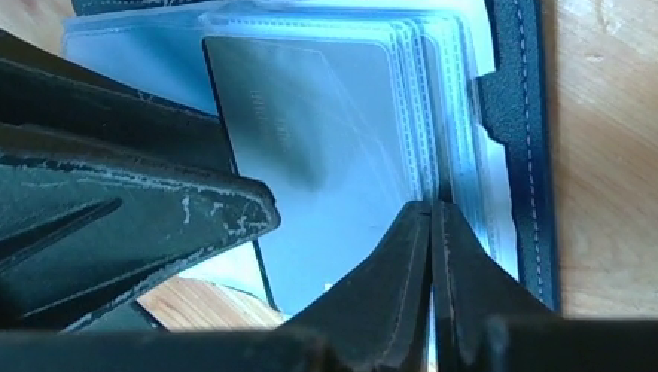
Of the two, the spot at pixel [46, 145] and the spot at pixel [407, 301], the farther is the spot at pixel [46, 145].
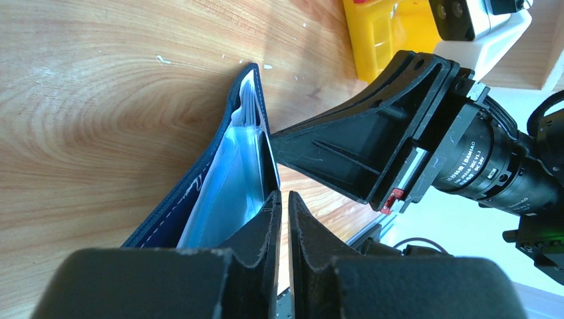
Of the two, the spot at pixel [16, 135] and the spot at pixel [453, 104], the farther is the spot at pixel [453, 104].
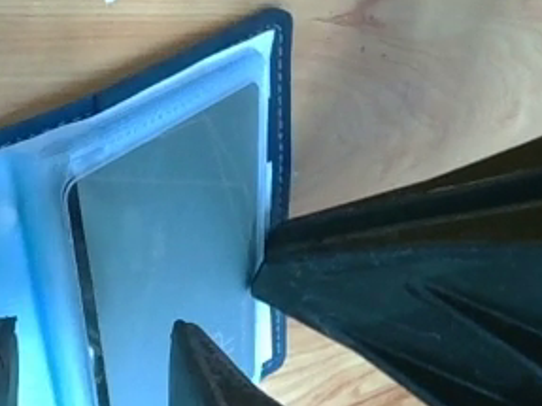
Of the two, the spot at pixel [480, 372] and the spot at pixel [363, 148], the farther is the spot at pixel [363, 148].
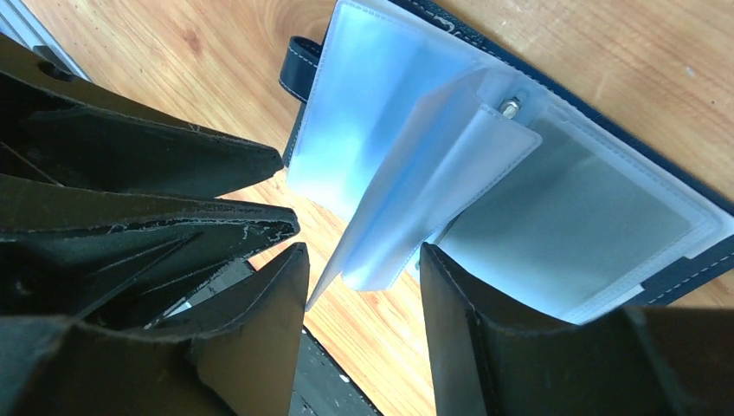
Of the two, the spot at pixel [317, 265] and the spot at pixel [585, 68], the farther is the spot at pixel [317, 265].
